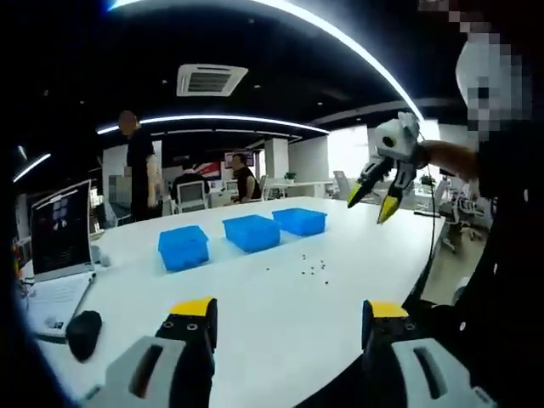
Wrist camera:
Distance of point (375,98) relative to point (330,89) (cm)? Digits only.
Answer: 105.6
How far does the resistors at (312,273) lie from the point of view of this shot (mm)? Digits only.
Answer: 323
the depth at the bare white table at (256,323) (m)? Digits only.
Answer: 0.201
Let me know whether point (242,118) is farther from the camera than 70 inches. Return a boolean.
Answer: true
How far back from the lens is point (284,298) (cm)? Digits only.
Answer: 25.4
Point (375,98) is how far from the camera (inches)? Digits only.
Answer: 107.4
